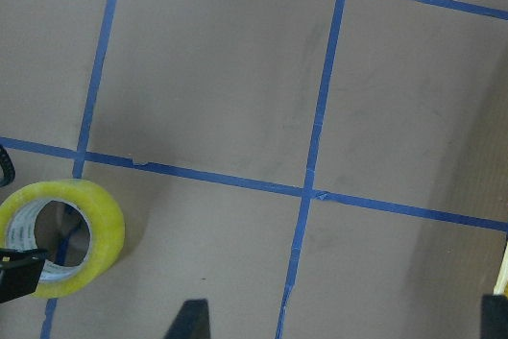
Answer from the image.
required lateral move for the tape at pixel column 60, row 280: left
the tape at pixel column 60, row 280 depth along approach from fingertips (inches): 10.0
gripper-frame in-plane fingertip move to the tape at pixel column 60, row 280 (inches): left: 9.9, down: 3.8
